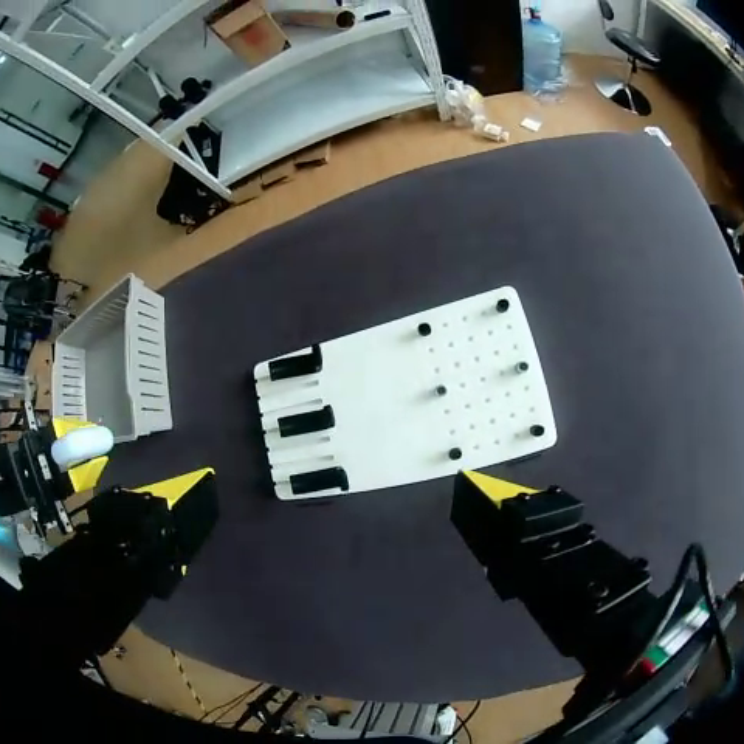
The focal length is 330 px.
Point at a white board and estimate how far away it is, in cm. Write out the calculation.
Position in the image: (397, 433)
Edge pixels: (382, 326), (421, 479)
Size in pixels = √((421 − 382)² + (479 − 326)²) = 158 px
Physical size ≈ 15.6 cm
Distance from the camera = focal length × physical size / size in pixels = 330 × 15.6 / 158 = 32.6 cm
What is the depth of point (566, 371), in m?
0.264
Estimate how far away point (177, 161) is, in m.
1.113
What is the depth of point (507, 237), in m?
0.300
